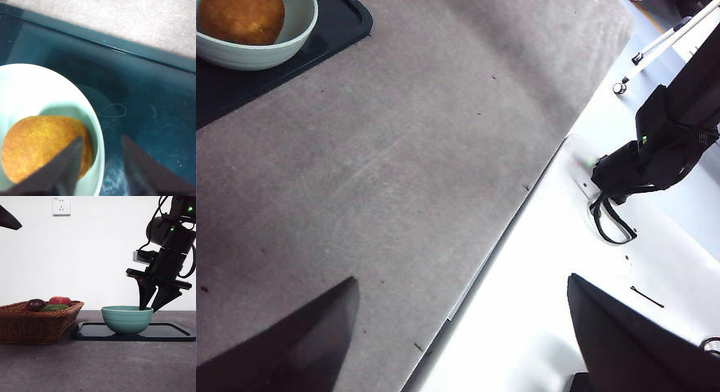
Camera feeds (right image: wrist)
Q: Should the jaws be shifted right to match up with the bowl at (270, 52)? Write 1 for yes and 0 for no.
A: 0
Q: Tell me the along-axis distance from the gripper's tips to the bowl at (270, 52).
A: Approx. 212 mm.
